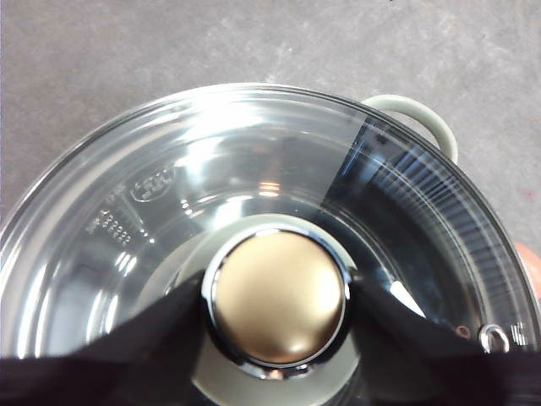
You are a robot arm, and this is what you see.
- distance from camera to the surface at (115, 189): 19.4 cm
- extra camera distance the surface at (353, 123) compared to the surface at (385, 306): 11.4 cm
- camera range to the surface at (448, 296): 20.3 cm
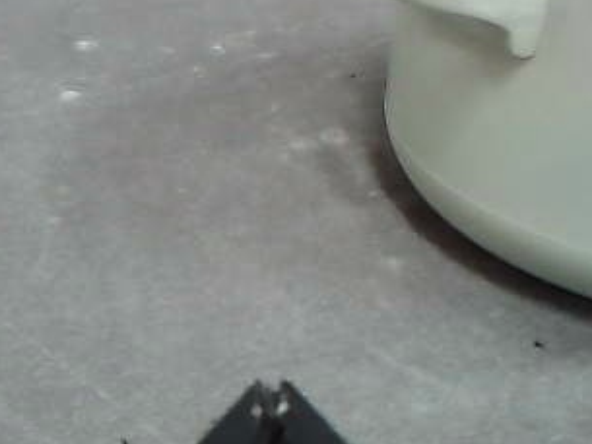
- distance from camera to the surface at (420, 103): 34.0 cm
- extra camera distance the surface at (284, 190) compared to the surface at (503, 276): 5.3 cm
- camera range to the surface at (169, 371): 29.6 cm
